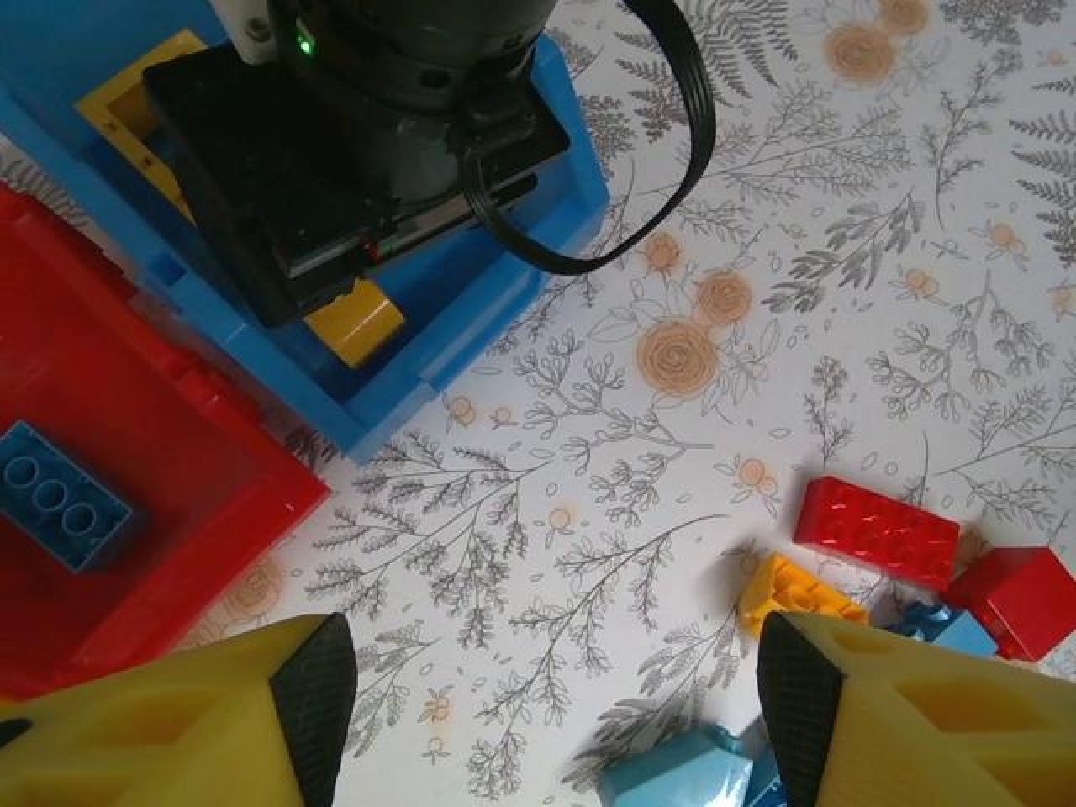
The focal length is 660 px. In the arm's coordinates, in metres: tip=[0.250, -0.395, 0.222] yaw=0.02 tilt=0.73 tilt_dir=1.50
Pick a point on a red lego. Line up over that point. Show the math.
Red lego: at (846, 520)
Going straight down, the gripper lands at: (520, 608)
Gap right in the image ≈ 0.144 m
Gap up in the image ≈ 0.035 m
Image right, in the arm's axes = (cos(yaw), sin(yaw)) = (cos(0.02), sin(0.02)) = (1.000, 0.020)
Image up, in the arm's axes = (-sin(yaw), cos(yaw)) = (-0.020, 1.000)
Move = gap right × image right + gap up × image up = 0.144 × (1.000, 0.020) + 0.035 × (-0.020, 1.000) = (0.143, 0.038) m
Goal = tip + move = (0.250, -0.395) + (0.143, 0.038) = (0.393, -0.357) m
Distance to move = √(0.143² + 0.038²) = 0.148 m
Already lined up (within 0.02 m)? 0.148 ≥ 0.02, so no
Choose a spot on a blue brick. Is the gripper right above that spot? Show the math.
Blue brick: at (690, 772)
Going straight down, the gripper lands at: (520, 608)
Gap right in the image ≈ 0.064 m
Gap up in the image ≈ -0.060 m
Image right, in the arm's axes = (cos(yaw), sin(yaw)) = (cos(0.02), sin(0.02)) = (1.000, 0.020)
Image up, in the arm's axes = (-sin(yaw), cos(yaw)) = (-0.020, 1.000)
Move = gap right × image right + gap up × image up = 0.064 × (1.000, 0.020) + (-0.060) × (-0.020, 1.000) = (0.065, -0.059) m
Goal = tip + move = (0.250, -0.395) + (0.065, -0.059) = (0.315, -0.454) m
Distance to move = √(0.065² + (-0.059)²) = 0.088 m
Lined up (within 0.02 m)? 0.088 ≥ 0.02, so no
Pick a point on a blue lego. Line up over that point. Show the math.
Blue lego: at (51, 496)
Going straight down, the gripper lands at: (520, 608)
Gap right in the image ≈ -0.195 m
Gap up in the image ≈ 0.048 m
Image right, in the arm's axes = (cos(yaw), sin(yaw)) = (cos(0.02), sin(0.02)) = (1.000, 0.020)
Image up, in the arm's axes = (-sin(yaw), cos(yaw)) = (-0.020, 1.000)
Move = gap right × image right + gap up × image up = -0.195 × (1.000, 0.020) + 0.048 × (-0.020, 1.000) = (-0.196, 0.044) m
Goal = tip + move = (0.250, -0.395) + (-0.196, 0.044) = (0.054, -0.351) m
Distance to move = √((-0.196)² + 0.044²) = 0.201 m
Already lined up (within 0.02 m)? 0.201 ≥ 0.02, so no
